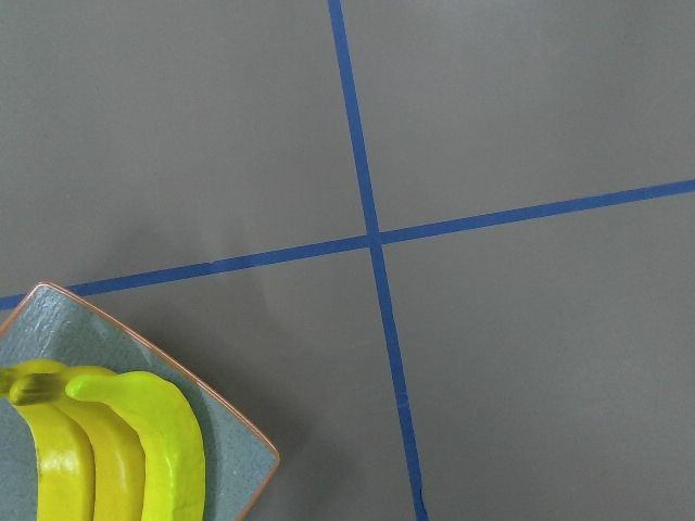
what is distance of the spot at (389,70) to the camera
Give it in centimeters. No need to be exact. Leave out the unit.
41
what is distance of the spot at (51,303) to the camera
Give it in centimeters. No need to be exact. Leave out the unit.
34
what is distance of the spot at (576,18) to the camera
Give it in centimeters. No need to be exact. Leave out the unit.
42
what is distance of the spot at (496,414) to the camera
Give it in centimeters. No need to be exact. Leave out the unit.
42
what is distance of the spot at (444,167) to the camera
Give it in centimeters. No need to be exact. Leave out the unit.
42
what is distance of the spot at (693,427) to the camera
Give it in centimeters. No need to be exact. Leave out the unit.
43
